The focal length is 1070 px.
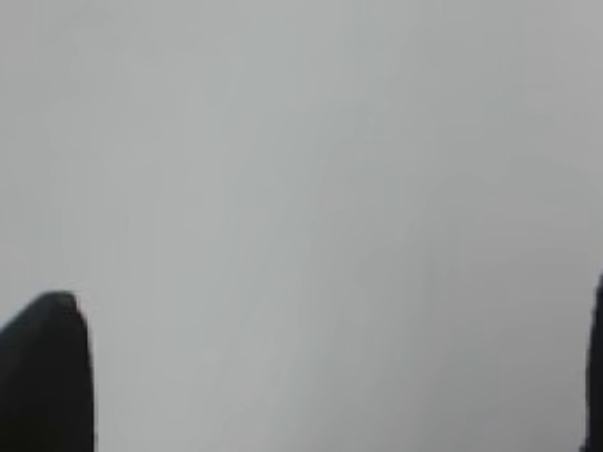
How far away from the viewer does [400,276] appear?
1.201 ft

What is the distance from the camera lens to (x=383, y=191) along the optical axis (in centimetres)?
38.3

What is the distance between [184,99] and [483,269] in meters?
0.131

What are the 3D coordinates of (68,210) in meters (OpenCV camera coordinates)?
(-0.082, -0.006, 0.385)

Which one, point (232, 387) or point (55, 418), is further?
point (232, 387)

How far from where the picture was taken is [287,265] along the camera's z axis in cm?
37.0

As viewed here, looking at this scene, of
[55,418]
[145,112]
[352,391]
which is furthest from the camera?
[145,112]

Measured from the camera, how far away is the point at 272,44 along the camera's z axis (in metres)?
0.419

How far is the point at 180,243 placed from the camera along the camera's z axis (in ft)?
1.234

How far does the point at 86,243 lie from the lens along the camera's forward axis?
1.240 feet

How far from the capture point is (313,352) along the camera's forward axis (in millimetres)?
354

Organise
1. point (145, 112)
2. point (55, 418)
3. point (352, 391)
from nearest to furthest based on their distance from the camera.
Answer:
point (55, 418) < point (352, 391) < point (145, 112)

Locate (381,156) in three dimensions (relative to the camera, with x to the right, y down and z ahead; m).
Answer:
(0.029, -0.026, 0.391)

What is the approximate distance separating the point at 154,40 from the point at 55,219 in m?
0.086

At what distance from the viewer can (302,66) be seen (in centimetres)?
41.3

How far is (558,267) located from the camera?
0.365m

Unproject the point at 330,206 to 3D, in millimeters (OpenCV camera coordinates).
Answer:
(10, -7, 381)

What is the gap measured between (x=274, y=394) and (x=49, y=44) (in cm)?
17.3

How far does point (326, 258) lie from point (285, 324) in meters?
0.028

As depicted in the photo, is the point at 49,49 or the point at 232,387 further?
the point at 49,49

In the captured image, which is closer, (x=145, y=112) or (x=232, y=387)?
(x=232, y=387)

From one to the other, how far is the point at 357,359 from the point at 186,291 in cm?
6.2

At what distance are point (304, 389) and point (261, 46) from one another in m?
0.143
